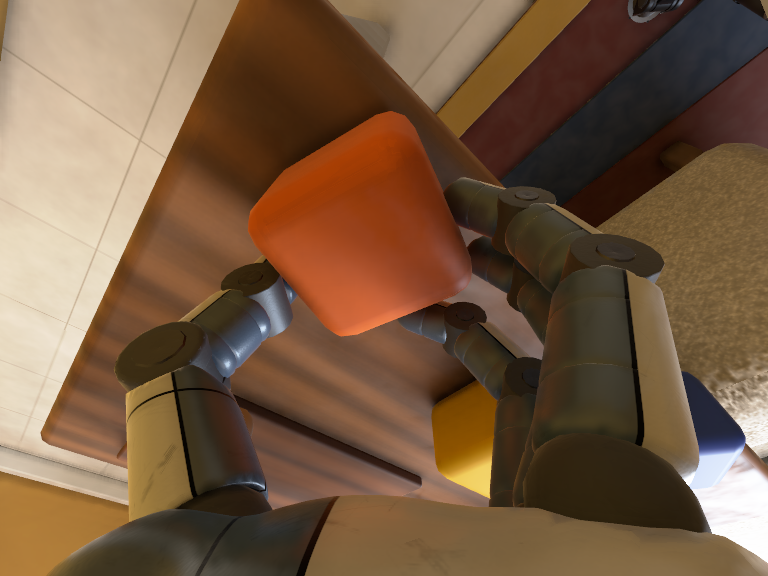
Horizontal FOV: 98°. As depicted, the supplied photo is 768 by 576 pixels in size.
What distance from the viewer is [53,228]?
104.9 cm

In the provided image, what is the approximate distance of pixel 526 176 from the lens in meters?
0.878

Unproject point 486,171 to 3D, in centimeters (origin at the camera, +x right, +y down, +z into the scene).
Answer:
(4.5, -5.1, 14.9)

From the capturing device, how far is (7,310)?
1271 millimetres

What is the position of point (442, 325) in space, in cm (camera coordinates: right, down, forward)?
(2.2, 1.4, 12.8)

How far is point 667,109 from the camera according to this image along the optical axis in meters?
0.776

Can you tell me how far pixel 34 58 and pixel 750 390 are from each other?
148.4 centimetres

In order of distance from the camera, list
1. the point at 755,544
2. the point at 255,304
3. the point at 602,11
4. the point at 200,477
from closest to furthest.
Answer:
the point at 200,477
the point at 255,304
the point at 602,11
the point at 755,544

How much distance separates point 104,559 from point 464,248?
102mm

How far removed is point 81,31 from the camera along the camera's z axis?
0.743 m

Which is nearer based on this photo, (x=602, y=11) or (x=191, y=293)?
(x=191, y=293)

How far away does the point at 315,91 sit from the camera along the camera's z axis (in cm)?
12.0

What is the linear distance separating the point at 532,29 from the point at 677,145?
0.454 meters

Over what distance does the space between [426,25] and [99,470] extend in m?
2.875

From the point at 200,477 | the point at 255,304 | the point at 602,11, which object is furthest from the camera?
the point at 602,11

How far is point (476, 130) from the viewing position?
826 millimetres

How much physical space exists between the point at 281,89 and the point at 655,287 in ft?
0.413

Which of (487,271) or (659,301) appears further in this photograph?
(487,271)

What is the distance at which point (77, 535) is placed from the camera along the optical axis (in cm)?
198.9

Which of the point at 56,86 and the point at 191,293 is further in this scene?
the point at 56,86

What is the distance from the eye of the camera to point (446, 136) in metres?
0.134

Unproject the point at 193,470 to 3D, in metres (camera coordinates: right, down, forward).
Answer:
(-0.035, 0.033, 0.061)

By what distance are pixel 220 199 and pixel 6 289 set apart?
1665 millimetres
